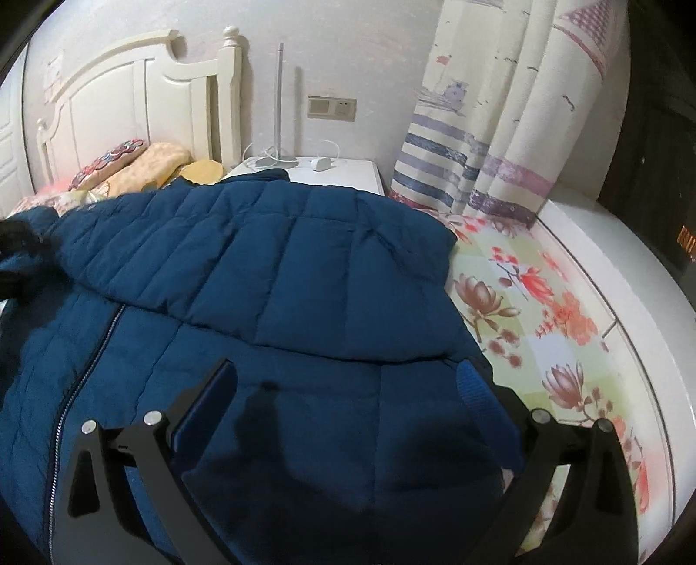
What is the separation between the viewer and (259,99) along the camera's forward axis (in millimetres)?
787

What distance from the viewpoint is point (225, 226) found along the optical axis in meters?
0.225

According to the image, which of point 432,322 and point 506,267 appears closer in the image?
point 432,322

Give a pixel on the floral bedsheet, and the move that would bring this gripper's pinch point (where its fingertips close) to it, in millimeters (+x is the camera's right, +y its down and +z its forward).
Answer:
(540, 313), offset (195, -9, 92)

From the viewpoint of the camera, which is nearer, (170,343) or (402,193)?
(170,343)

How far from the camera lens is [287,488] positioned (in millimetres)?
93

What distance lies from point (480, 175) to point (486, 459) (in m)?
0.375

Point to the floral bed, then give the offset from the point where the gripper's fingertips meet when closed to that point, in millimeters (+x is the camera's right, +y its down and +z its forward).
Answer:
[561,330], offset (217, 9, 77)

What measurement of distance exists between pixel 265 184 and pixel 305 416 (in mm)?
255

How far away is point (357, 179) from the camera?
79.1 centimetres

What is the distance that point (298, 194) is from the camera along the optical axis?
0.271m

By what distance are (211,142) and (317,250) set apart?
99.6 cm

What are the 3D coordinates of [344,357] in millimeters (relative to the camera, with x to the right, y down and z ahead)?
(-1, 39, 146)

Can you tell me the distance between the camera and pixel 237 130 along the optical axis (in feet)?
2.753

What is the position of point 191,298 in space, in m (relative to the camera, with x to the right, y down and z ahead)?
(-0.110, 0.009, 0.166)

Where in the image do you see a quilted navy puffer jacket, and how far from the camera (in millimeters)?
(270, 278), 186 millimeters

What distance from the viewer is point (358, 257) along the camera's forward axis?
0.679 ft

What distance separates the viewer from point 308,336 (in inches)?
6.11

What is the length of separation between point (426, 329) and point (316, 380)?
0.074 meters
